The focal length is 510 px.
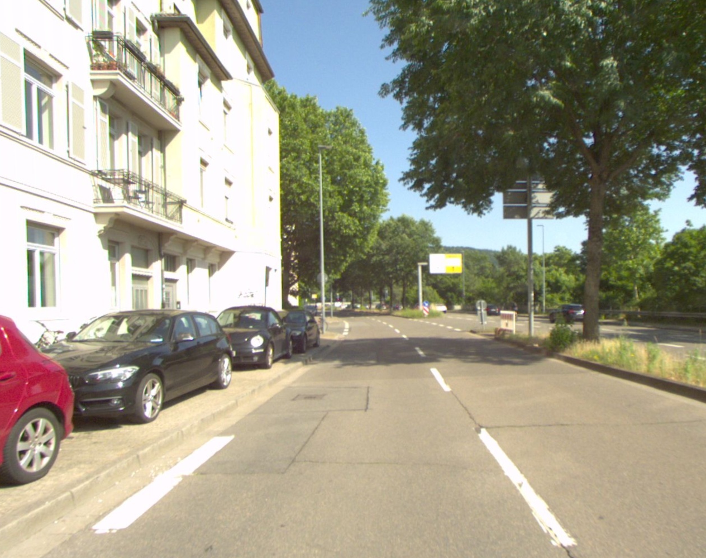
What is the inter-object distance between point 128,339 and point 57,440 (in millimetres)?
3886

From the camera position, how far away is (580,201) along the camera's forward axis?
1854 centimetres

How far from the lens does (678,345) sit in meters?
18.9

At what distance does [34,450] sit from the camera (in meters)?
4.41

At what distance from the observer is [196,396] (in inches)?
330

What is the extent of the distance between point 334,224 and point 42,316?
3662cm

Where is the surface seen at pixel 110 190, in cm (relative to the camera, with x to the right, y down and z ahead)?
(-670, -242, 1493)

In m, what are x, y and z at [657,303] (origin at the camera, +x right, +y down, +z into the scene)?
(22.79, 1.84, 36.36)

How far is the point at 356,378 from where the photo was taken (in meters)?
11.7

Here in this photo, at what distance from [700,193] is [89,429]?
52.7 feet

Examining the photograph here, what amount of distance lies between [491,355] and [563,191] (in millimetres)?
6284

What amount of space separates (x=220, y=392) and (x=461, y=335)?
1813cm

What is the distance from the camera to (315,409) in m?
8.34

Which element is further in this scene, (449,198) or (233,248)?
(233,248)

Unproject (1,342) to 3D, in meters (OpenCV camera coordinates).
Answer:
(-2.94, 0.55, 4.49)

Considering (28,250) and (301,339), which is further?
(301,339)

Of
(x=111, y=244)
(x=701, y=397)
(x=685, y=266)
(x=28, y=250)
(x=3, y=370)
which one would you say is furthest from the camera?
(x=685, y=266)

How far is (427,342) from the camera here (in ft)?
71.3

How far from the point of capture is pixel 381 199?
4842 cm

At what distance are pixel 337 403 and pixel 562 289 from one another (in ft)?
184

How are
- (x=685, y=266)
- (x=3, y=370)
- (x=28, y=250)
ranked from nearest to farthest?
(x=3, y=370)
(x=28, y=250)
(x=685, y=266)

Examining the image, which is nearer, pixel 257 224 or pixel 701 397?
pixel 701 397

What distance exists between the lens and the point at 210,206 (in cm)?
2063
